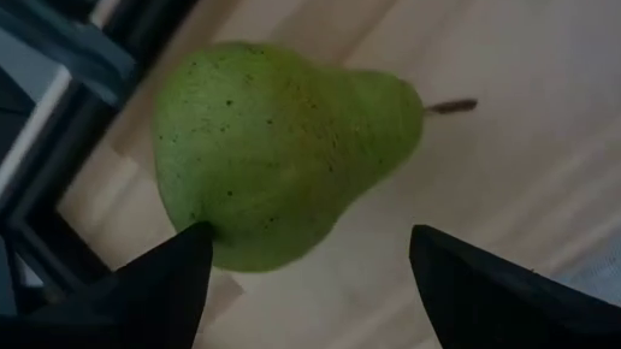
Question: Between pixel 532,224 and the green pear at 274,152, what's closest to the camera?
Answer: The green pear at 274,152

Question: What distance is pixel 217,277 from the camera at (cm)? Roughly is fine.
Answer: Approx. 19 cm

Question: In three-dimensional space, how far apart are pixel 555,185 and the green pear at 274,152 (cm)? Roughly is fine.
Answer: Approx. 11 cm

Question: which is deeper pixel 291,181 or pixel 555,185
Answer: Pixel 555,185

Question: between pixel 206,55 and pixel 603,279 which is further from camera
Answer: Pixel 603,279

Question: Is pixel 147,276 in excess of 10 cm from the lens? Return a boolean.
Answer: False

Question: Pixel 206,55 is how far from pixel 147,276 (cm)? Roughly is fine.
Answer: Approx. 7 cm

Question: How far does pixel 291,181 sit from pixel 532,224 (cm)? Roughly is fine.
Answer: Approx. 10 cm

